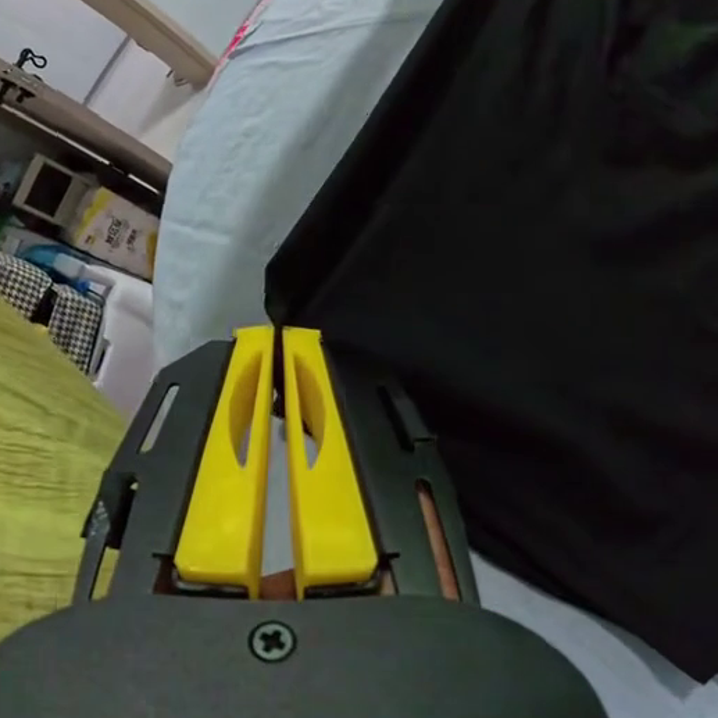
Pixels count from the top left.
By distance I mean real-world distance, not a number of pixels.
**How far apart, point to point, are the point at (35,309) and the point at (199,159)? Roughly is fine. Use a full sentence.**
The direct distance between the point at (35,309) and the point at (199,159) works out to 45 inches.

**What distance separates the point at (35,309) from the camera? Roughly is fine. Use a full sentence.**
The photo places the point at (35,309) at a depth of 43 inches.

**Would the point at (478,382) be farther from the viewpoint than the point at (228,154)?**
No.

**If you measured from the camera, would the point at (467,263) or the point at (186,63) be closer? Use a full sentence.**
In the comparison between the point at (467,263) and the point at (186,63), the closer to the camera is the point at (467,263).

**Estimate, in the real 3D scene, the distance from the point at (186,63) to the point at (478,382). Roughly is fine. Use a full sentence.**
A straight line from the point at (186,63) to the point at (478,382) would be 120 inches long.

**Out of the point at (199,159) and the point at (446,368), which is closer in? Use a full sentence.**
Comparing the point at (199,159) with the point at (446,368), the nearer to the camera is the point at (446,368).

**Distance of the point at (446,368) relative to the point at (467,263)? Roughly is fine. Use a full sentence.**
The vector from the point at (467,263) to the point at (446,368) has a length of 3 inches.

